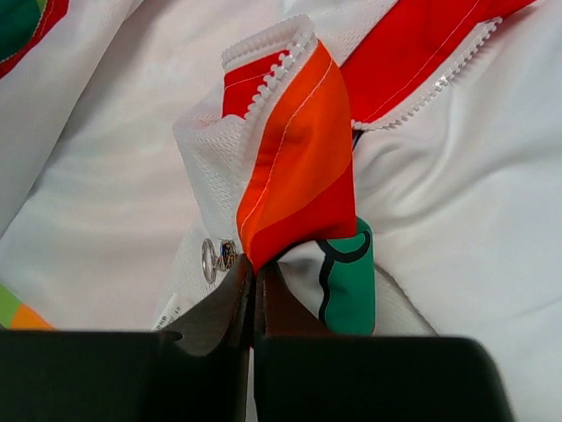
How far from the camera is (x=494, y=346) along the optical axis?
0.171 metres

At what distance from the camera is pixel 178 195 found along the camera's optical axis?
233 mm

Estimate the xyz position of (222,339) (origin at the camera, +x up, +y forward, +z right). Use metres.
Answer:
(-0.024, 0.072, -0.011)

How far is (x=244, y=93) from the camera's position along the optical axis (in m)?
0.138

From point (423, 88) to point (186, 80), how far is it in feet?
0.450

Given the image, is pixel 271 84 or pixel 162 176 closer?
pixel 271 84

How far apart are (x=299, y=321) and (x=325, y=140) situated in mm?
64

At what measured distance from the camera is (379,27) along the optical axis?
0.204m

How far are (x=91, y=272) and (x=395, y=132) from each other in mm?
199

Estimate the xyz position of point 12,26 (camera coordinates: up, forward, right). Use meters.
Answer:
(0.123, 0.261, -0.179)

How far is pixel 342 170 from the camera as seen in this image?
5.25 inches

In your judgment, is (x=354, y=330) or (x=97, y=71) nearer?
(x=354, y=330)

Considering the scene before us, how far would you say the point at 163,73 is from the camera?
248 mm

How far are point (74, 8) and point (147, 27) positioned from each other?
4.6 centimetres

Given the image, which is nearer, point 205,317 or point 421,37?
point 205,317

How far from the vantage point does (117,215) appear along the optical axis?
0.246 metres

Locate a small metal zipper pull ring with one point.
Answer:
(216, 258)

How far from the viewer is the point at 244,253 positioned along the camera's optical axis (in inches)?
5.57
